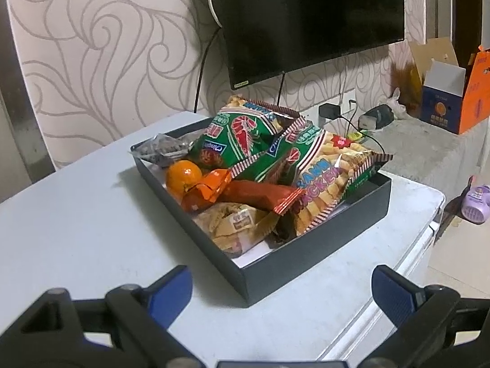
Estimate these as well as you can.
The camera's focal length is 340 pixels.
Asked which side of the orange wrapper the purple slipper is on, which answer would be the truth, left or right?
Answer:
right
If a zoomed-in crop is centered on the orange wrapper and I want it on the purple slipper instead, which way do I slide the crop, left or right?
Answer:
right
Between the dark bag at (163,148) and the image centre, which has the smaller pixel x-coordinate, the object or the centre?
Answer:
the object
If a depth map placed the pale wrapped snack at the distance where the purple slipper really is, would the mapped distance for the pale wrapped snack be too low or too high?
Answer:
too high
